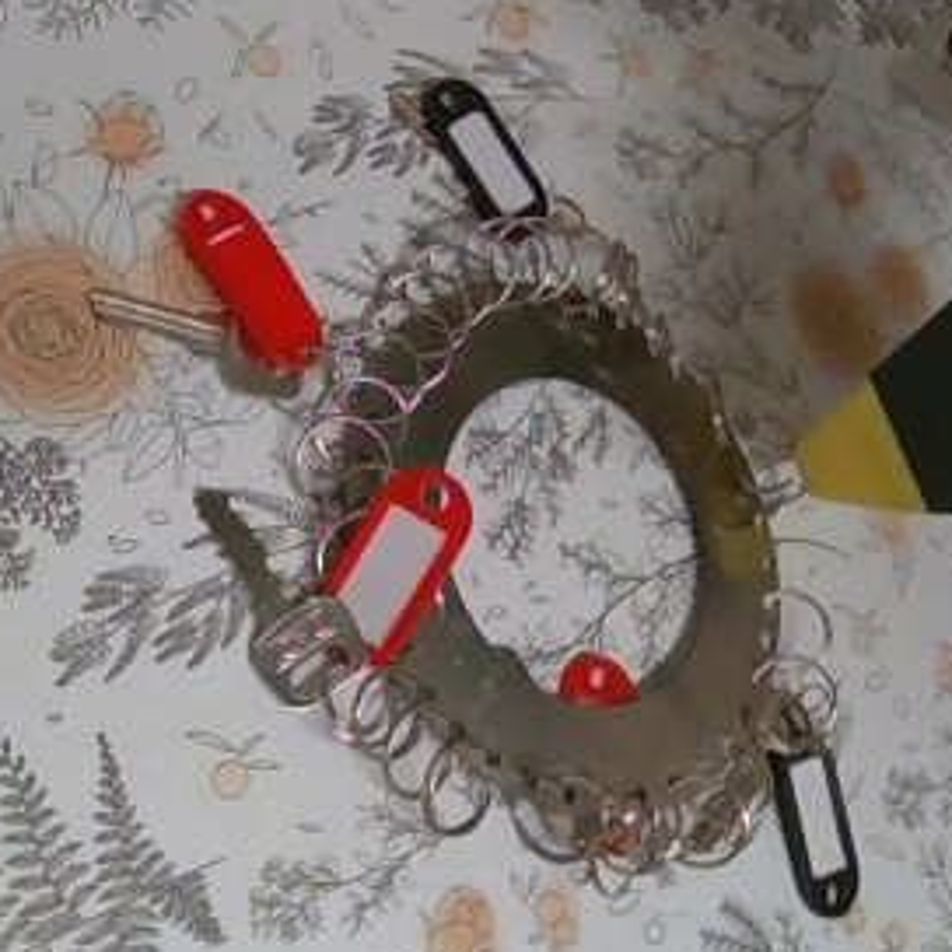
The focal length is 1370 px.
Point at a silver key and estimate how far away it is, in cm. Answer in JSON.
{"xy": [215, 341], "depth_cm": 31.9}
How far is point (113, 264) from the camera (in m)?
0.312
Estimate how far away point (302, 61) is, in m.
0.357
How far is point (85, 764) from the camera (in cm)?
27.5
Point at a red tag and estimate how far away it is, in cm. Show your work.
Position in the image: (229, 246)
Edge pixels: (195, 195), (310, 367)
Apparent size = sqrt((310 - 195)^2 + (367 - 195)^2) = 207 px
Real size ≈ 4.8 cm
Distance = focal length * real size / apparent size = 1370 * 4.8 / 207 = 31.8 cm
